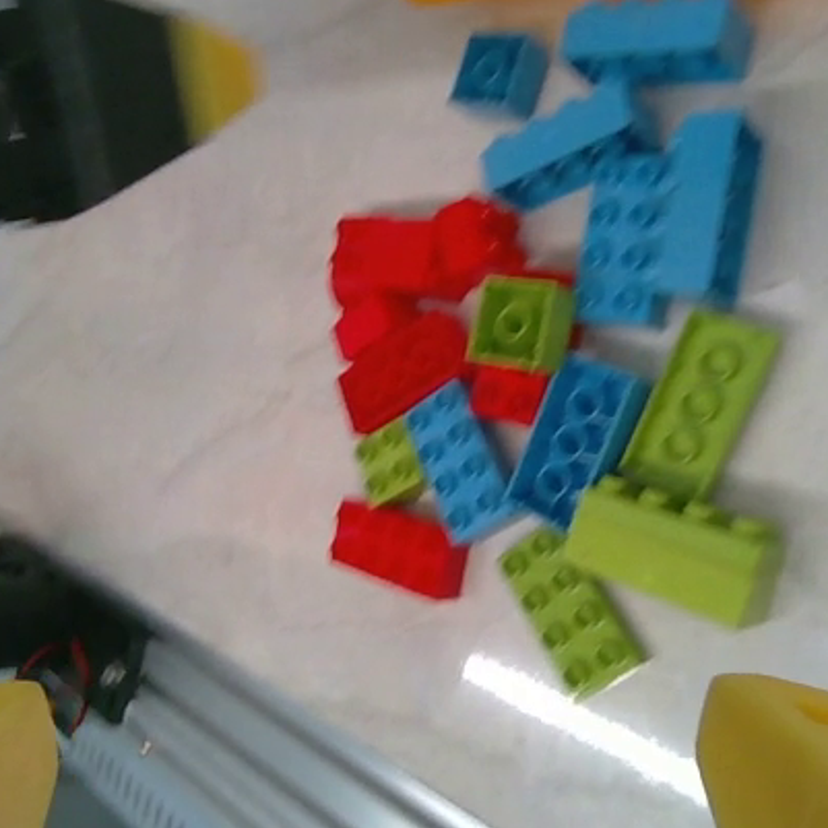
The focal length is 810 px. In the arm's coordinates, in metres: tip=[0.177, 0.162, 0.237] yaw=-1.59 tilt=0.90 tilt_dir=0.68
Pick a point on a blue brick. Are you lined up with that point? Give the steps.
Blue brick: at (591, 405)
Where the gripper would land if it went straight down: (813, 611)
Error right in the picture ~ -0.065 m
Error up in the picture ~ 0.076 m
Picture right, in the arm's axes = (cos(yaw), sin(yaw)) = (cos(-1.59), sin(-1.59)) = (-0.019, -1.000)
Picture up, in the arm's axes = (-sin(yaw), cos(yaw)) = (1.000, -0.019)
Move = error right * picture right + error up * picture up = -0.065 * (-0.019, -1.000) + 0.076 * (1.000, -0.019) = (0.077, 0.064) m
Target = tip + move = (0.177, 0.162) + (0.077, 0.064) = (0.254, 0.226) m
Length of the move = sqrt(0.077**2 + 0.064**2) = 0.100 m
Lined up (within 0.02 m)? 0.100 >= 0.02, so no
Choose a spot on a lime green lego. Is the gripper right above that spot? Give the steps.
Lime green lego: at (591, 647)
Where the gripper would land if it went straight down: (813, 611)
Error right in the picture ~ -0.076 m
Error up in the picture ~ -0.015 m
Picture right, in the arm's axes = (cos(yaw), sin(yaw)) = (cos(-1.59), sin(-1.59)) = (-0.019, -1.000)
Picture up, in the arm's axes = (-sin(yaw), cos(yaw)) = (1.000, -0.019)
Move = error right * picture right + error up * picture up = -0.076 * (-0.019, -1.000) + (-0.015) * (1.000, -0.019) = (-0.014, 0.076) m
Target = tip + move = (0.177, 0.162) + (-0.014, 0.076) = (0.163, 0.238) m
Length of the move = sqrt((-0.014)**2 + 0.076**2) = 0.077 m
Lined up (within 0.02 m)? 0.077 >= 0.02, so no
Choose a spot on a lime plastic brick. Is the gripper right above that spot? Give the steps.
Lime plastic brick: at (721, 364)
Where the gripper would land if it went straight down: (813, 611)
Error right in the picture ~ -0.019 m
Error up in the picture ~ 0.086 m
Picture right, in the arm's axes = (cos(yaw), sin(yaw)) = (cos(-1.59), sin(-1.59)) = (-0.019, -1.000)
Picture up, in the arm's axes = (-sin(yaw), cos(yaw)) = (1.000, -0.019)
Move = error right * picture right + error up * picture up = -0.019 * (-0.019, -1.000) + 0.086 * (1.000, -0.019) = (0.086, 0.017) m
Target = tip + move = (0.177, 0.162) + (0.086, 0.017) = (0.263, 0.179) m
Length of the move = sqrt(0.086**2 + 0.017**2) = 0.088 m
Lined up (within 0.02 m)? 0.088 >= 0.02, so no
